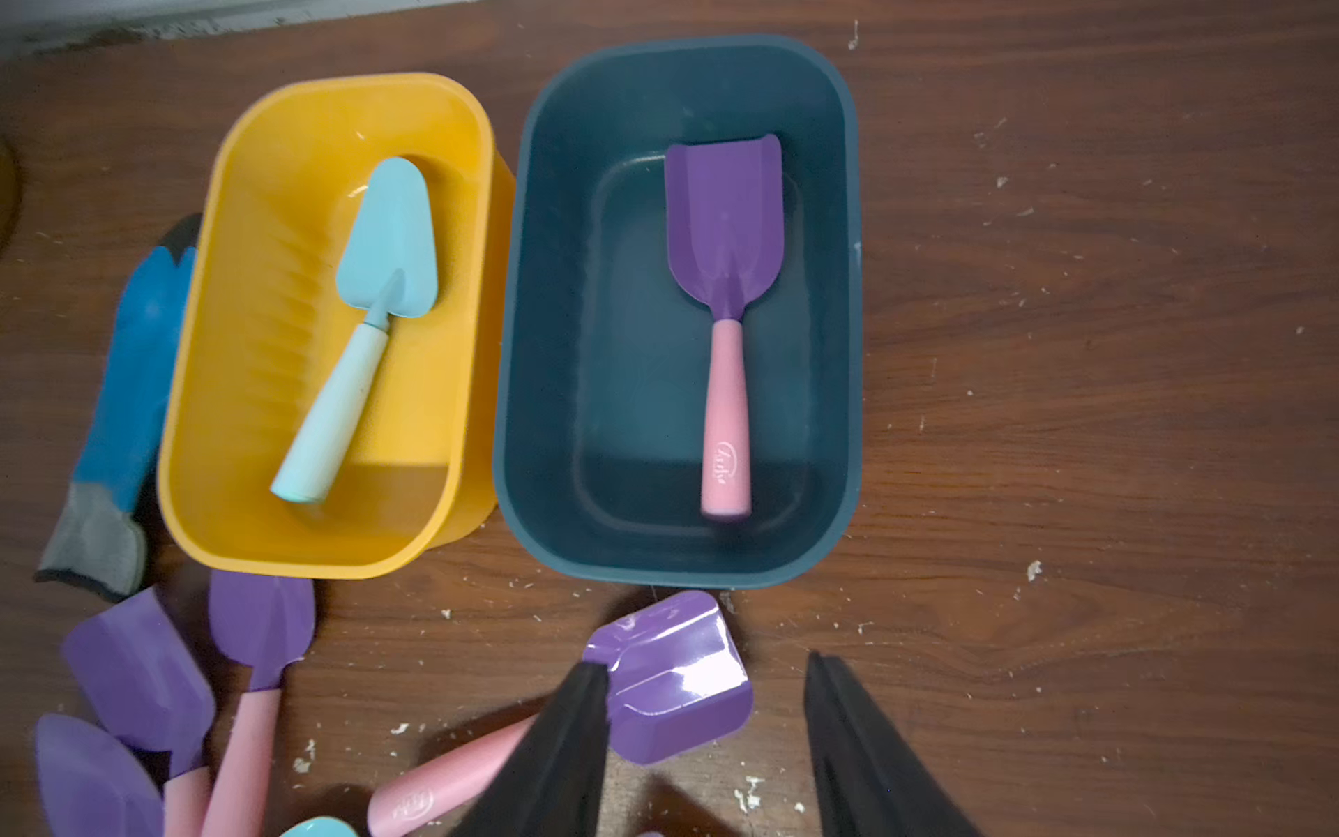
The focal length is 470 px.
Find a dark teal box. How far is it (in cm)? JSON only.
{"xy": [551, 376], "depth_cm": 26.5}
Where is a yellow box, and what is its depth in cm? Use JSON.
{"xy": [233, 406], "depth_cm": 26.1}
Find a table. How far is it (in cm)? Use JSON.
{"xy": [1087, 434], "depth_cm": 25.3}
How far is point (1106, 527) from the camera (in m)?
0.245
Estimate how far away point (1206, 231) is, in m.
0.262
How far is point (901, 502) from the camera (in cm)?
25.8
